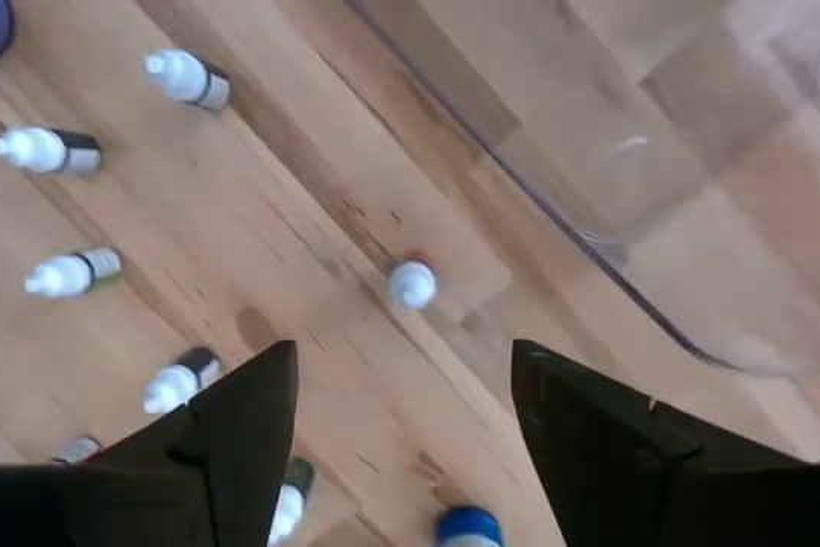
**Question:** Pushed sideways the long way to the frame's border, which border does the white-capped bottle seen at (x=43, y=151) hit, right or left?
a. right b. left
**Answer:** a

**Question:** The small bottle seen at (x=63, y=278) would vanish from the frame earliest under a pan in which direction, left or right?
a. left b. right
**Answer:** b

